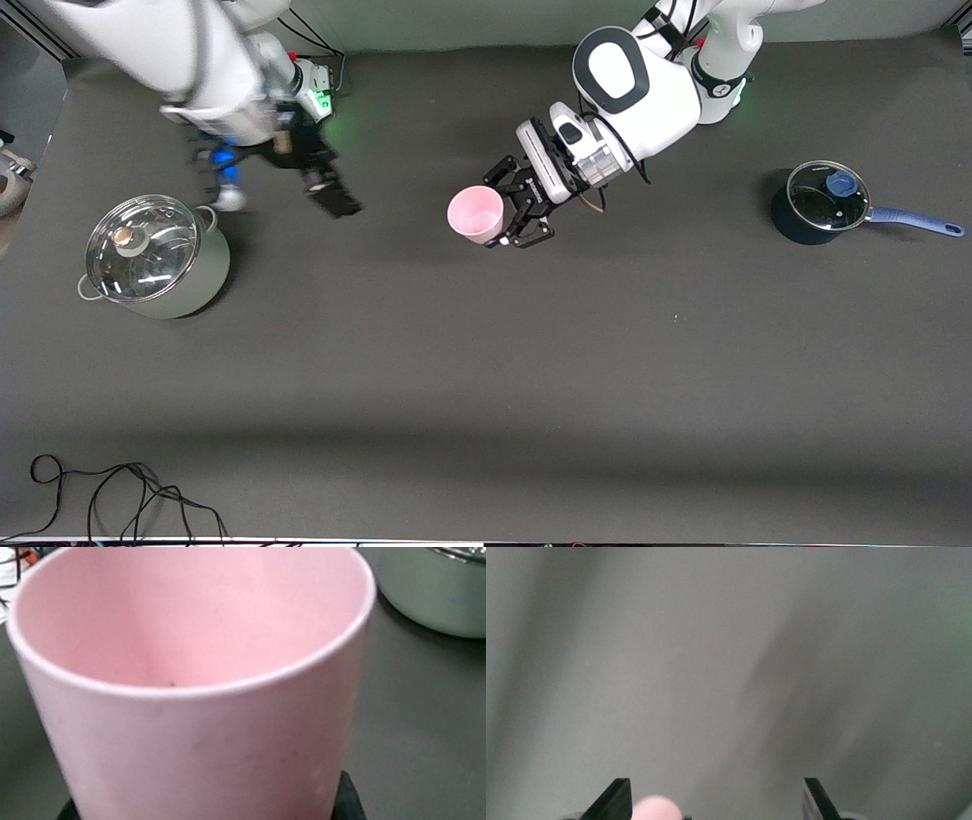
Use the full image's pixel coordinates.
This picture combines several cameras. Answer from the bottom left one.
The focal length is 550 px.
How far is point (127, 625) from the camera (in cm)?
14.2
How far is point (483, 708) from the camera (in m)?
0.686
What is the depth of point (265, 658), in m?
0.149
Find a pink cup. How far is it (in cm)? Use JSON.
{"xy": [199, 696], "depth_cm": 8.0}
